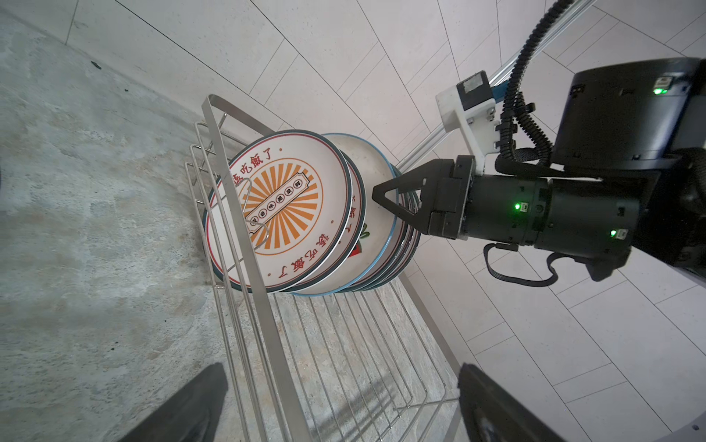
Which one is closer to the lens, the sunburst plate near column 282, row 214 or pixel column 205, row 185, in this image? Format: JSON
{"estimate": "sunburst plate near column 282, row 214"}

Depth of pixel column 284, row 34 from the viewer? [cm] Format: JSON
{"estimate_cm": 44.9}

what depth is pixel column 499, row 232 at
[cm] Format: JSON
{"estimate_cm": 21.5}

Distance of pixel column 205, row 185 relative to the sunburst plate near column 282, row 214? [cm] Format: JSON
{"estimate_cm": 16.2}

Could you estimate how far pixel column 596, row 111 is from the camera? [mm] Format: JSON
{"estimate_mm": 162}

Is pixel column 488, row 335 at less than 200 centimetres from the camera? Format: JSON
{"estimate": true}

